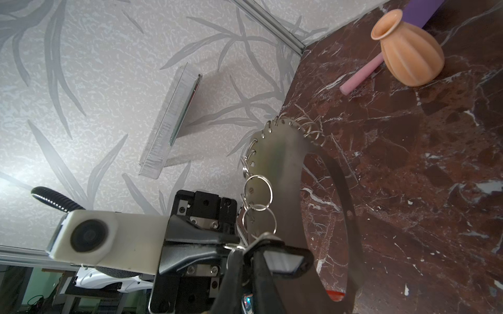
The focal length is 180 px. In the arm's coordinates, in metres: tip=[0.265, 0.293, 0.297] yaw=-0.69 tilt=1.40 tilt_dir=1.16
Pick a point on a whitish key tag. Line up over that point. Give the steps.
Whitish key tag: at (283, 261)
Going straight down, the gripper lands at: (453, 302)
Offset right in the image ≈ 0.011 m, after correcting for the viewing angle (in raw pixels, the point is left of the landing spot)
Offset up in the image ≈ 0.000 m
Image right, in the arm's axes = (cos(yaw), sin(yaw)) = (cos(-0.69), sin(-0.69)) = (0.771, -0.637)
Image up, in the arm's axes = (-sin(yaw), cos(yaw)) = (0.637, 0.771)
Move = offset right × image right + offset up × image up = 0.011 × (0.771, -0.637) + 0.000 × (0.637, 0.771) = (0.008, -0.007) m
Target = tip + move = (0.265, 0.293) + (0.008, -0.007) = (0.273, 0.286) m
Distance to move = √(0.008² + (-0.007)²) = 0.011 m
Already lined up (within 0.02 m)? 0.011 < 0.02, so yes
